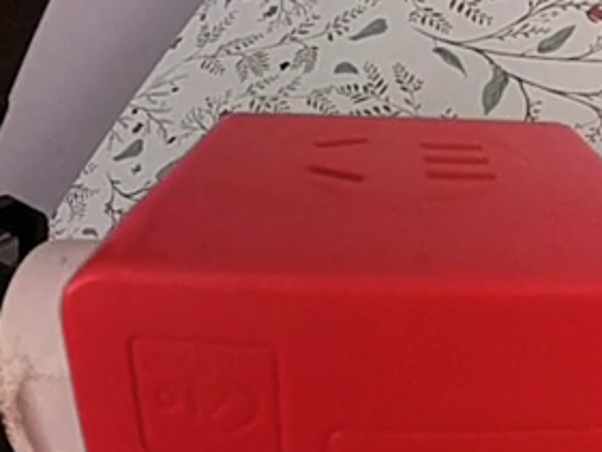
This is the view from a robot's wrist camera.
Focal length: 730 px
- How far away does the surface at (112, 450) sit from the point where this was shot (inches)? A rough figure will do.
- Estimated at 3 in.
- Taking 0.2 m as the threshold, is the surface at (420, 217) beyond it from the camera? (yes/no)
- no
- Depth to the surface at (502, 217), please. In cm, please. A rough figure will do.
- 7 cm or so.
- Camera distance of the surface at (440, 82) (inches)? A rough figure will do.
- Its depth is about 19 in.
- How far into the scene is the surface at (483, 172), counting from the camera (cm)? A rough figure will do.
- Approximately 8 cm.
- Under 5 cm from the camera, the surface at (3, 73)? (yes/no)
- no
